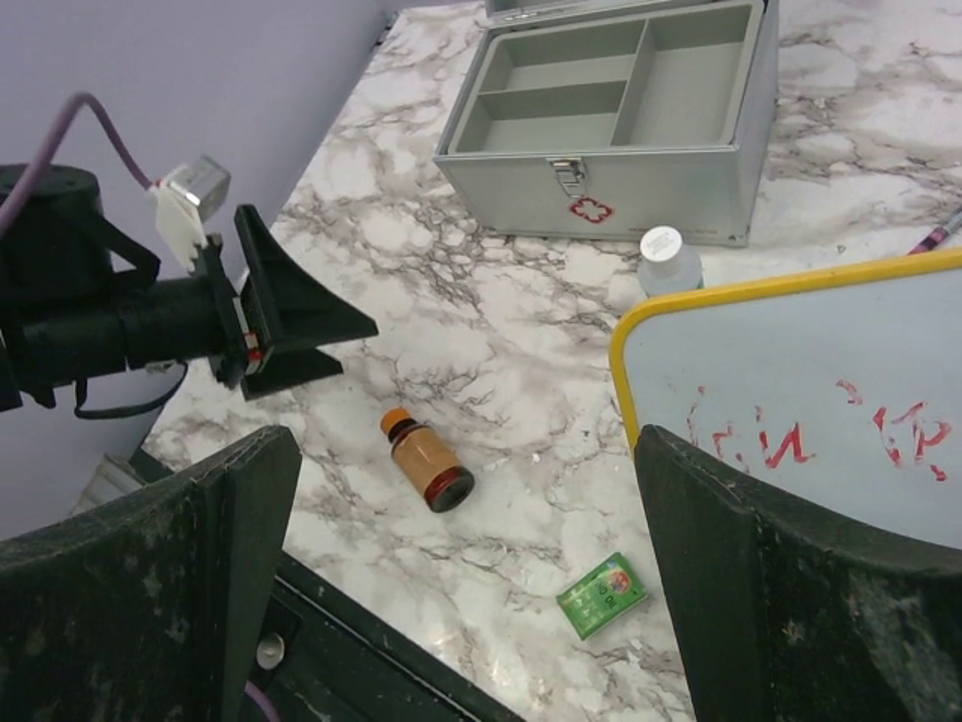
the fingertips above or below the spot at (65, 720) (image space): above
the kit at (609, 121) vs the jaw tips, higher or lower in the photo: higher
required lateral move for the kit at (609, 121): right
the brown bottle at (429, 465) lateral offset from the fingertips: left: 40mm
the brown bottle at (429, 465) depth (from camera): 483mm
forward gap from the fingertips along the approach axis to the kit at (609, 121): 397mm
